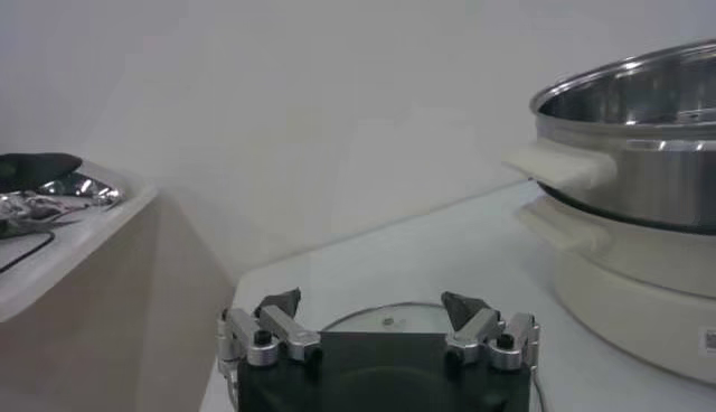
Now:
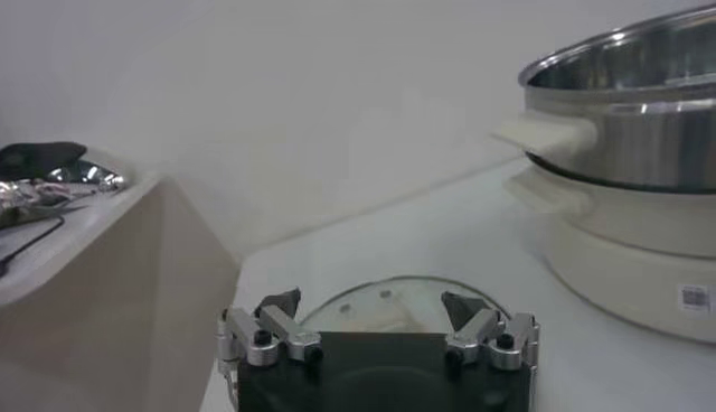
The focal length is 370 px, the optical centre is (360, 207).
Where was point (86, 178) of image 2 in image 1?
[80, 191]
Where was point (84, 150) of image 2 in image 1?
[79, 163]
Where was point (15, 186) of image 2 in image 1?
[4, 197]
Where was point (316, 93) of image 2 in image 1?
[319, 111]
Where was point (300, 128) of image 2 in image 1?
[302, 145]
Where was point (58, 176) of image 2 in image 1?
[51, 188]
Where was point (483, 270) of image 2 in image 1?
[489, 299]
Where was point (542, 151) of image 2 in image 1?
[559, 184]
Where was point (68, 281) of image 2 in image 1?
[57, 296]
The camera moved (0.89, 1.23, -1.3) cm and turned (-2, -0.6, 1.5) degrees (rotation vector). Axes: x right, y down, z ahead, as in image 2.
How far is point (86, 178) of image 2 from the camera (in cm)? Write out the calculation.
Match in image 1: (80, 191)
Lens distortion: small
Corrected for the turn = (80, 191) rotated by (2, 0.6, -1.5) degrees = (85, 185)
Shift in y = 185 − 178 = 7 px, too small to triangulate
Depth by eye ≈ 56.5 cm
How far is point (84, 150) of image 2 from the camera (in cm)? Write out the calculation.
Match in image 1: (79, 163)
Lens distortion: small
Corrected for the turn = (79, 163) rotated by (2, 0.6, -1.5) degrees = (83, 158)
Shift in y = 158 − 150 = 8 px, too small to triangulate
Depth by eye ≈ 56.7 cm
